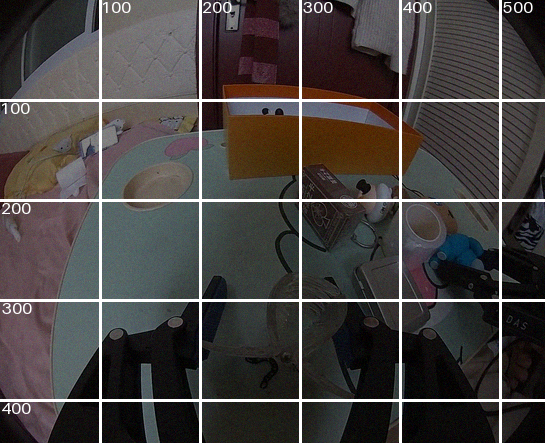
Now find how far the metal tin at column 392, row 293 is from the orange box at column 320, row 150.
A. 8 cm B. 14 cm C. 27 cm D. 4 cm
B.
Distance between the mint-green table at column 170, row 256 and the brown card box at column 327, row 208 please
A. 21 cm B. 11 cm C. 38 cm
B.
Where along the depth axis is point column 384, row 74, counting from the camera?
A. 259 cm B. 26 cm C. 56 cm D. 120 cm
C.
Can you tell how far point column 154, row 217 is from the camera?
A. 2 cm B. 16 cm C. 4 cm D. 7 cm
B.
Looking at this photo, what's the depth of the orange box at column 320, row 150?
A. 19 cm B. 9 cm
A.
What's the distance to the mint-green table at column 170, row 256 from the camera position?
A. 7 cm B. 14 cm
B.
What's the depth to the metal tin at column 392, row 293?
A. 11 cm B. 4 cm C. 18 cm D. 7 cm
A.
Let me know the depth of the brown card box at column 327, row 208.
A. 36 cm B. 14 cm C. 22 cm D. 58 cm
B.
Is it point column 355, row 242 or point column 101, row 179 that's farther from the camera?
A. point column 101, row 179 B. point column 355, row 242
A.
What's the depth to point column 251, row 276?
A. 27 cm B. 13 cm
B.
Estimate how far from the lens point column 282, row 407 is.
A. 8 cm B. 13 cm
A.
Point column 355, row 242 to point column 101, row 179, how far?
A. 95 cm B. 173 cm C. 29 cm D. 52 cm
D.
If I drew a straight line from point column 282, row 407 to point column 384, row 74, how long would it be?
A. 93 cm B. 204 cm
A.
